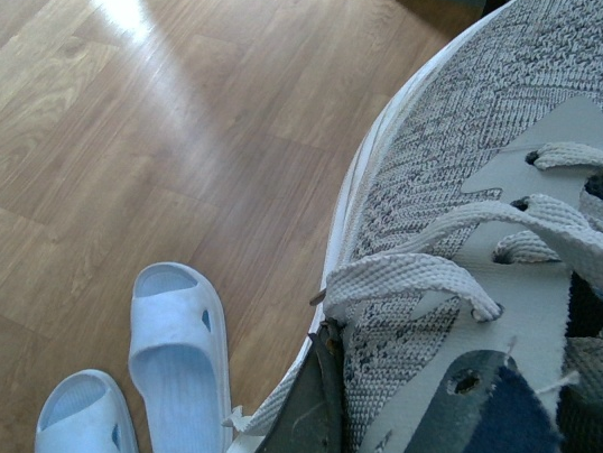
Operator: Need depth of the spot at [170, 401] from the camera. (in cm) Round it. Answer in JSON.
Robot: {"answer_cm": 44}
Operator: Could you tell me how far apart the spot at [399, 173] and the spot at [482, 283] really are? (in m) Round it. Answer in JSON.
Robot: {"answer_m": 0.05}
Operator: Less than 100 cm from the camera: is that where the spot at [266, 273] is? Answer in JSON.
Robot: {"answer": true}
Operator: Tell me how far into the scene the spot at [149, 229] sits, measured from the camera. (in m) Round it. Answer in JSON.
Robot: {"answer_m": 0.60}
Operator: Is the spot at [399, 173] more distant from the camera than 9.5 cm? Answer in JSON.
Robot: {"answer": true}
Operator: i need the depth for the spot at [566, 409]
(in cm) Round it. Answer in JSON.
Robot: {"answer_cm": 7}
